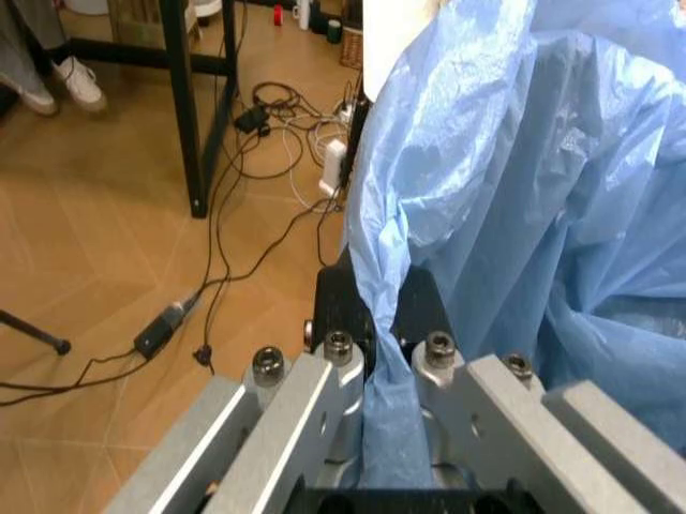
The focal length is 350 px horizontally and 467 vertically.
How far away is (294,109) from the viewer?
1802mm

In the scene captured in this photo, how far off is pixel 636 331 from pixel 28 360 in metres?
1.28

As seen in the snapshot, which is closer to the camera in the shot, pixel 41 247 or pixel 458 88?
pixel 458 88

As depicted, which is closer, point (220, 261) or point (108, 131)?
point (220, 261)

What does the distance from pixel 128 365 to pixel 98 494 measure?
0.26 meters

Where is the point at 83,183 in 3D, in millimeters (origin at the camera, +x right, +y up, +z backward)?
(-993, 216, -1322)

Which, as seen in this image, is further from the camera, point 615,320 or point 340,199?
point 340,199

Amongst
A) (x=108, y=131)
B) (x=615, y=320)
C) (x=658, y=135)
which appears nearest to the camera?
(x=658, y=135)

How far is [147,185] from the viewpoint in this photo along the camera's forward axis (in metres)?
1.36

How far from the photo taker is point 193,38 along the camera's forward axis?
2048 millimetres

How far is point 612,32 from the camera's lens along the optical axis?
137 millimetres

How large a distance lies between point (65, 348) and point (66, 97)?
1102 mm

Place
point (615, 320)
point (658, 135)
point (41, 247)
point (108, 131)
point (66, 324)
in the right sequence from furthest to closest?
point (108, 131) → point (41, 247) → point (66, 324) → point (615, 320) → point (658, 135)

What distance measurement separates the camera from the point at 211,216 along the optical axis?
1320 millimetres

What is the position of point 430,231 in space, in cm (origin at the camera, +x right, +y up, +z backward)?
(3.1, 0.7, -12.1)

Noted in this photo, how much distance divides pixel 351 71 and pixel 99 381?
5.868ft

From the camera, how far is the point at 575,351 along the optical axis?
0.16 metres

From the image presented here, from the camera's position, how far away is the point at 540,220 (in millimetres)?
150

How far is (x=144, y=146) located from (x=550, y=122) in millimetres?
1674

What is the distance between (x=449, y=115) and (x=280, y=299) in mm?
1083

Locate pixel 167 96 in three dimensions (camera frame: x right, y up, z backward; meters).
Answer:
(-0.858, 0.600, -1.707)

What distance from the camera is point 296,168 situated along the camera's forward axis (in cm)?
154.6

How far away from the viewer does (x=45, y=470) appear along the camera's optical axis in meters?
0.81
